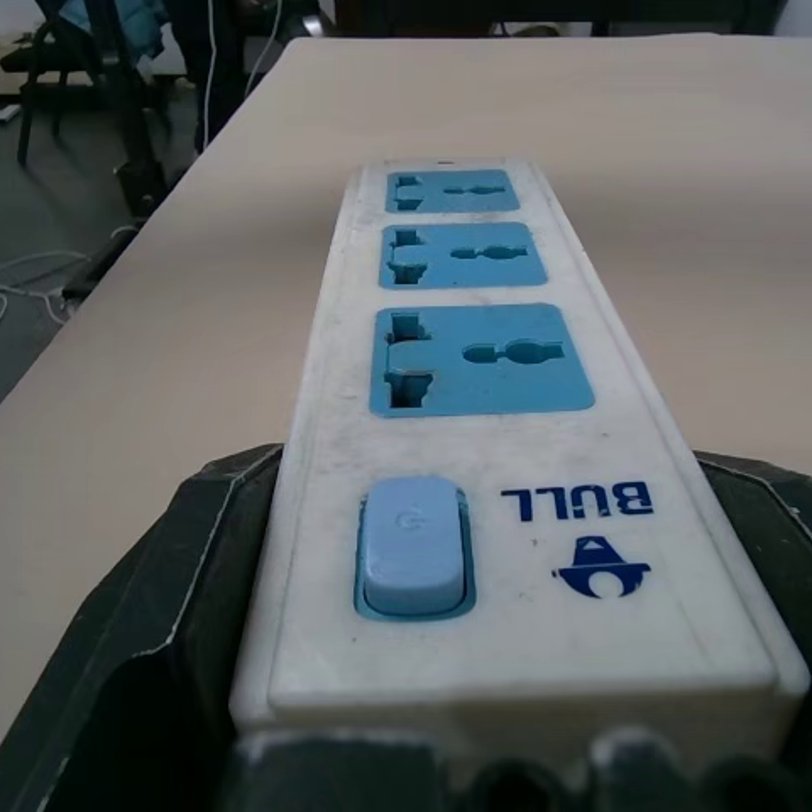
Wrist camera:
width (the blue switch @ [410, 576]) (cm): 1.1
